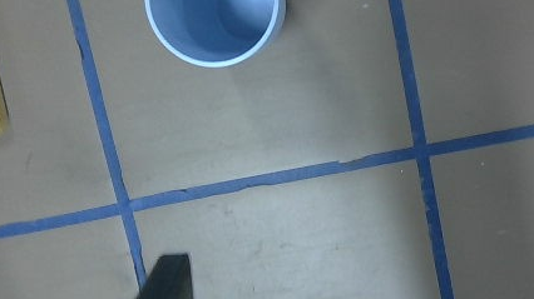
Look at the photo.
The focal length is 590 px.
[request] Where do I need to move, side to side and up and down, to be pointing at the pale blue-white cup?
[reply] left 10.0 cm and up 6.2 cm
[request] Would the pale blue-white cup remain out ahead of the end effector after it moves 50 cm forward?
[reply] no
